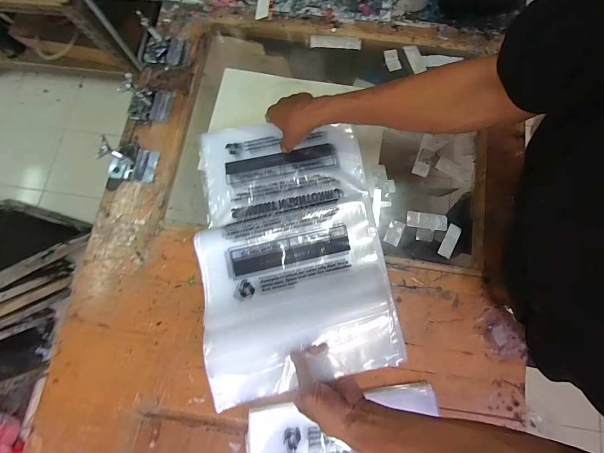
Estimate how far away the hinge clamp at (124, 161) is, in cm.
54.2
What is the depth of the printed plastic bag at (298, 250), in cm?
49.6
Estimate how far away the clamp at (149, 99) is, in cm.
58.4
